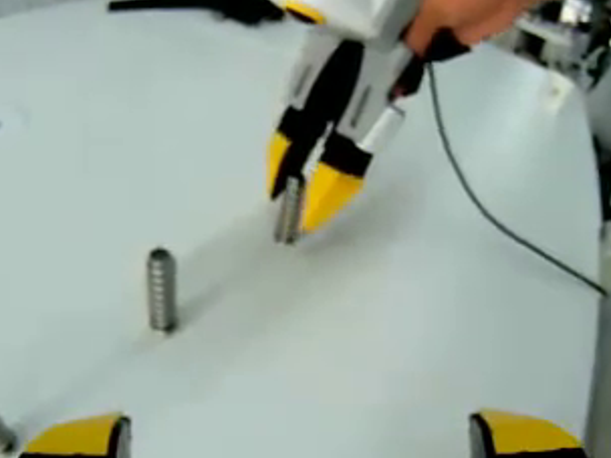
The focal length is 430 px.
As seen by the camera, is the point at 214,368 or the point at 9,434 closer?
the point at 9,434

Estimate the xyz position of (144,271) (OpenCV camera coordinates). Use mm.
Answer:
(-106, 28, 267)

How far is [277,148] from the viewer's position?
0.296m

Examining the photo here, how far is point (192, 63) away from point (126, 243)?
397mm

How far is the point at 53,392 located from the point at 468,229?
0.359 m

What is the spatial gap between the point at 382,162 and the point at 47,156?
339 mm

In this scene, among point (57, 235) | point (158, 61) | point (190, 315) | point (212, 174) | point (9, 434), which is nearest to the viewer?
point (9, 434)

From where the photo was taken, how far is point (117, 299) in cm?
24.5

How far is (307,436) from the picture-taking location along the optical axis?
20.4 cm

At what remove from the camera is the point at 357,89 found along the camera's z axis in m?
0.250

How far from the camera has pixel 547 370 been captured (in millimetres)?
263

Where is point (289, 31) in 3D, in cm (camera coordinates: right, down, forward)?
(-3.3, -42.0, 84.1)

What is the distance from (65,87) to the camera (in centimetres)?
45.8

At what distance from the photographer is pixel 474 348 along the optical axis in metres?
0.271

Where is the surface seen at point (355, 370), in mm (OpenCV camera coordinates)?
(30, 83, 242)

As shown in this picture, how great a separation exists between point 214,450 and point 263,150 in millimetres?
299

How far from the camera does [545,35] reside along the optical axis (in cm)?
417.9

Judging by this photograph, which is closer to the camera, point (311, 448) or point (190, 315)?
point (311, 448)

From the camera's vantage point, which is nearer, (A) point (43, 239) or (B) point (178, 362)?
(B) point (178, 362)

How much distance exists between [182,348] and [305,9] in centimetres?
20.0

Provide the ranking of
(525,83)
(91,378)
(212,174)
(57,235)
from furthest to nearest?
(525,83), (212,174), (57,235), (91,378)

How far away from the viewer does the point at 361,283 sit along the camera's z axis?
0.301 metres

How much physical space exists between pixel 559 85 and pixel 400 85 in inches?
32.87
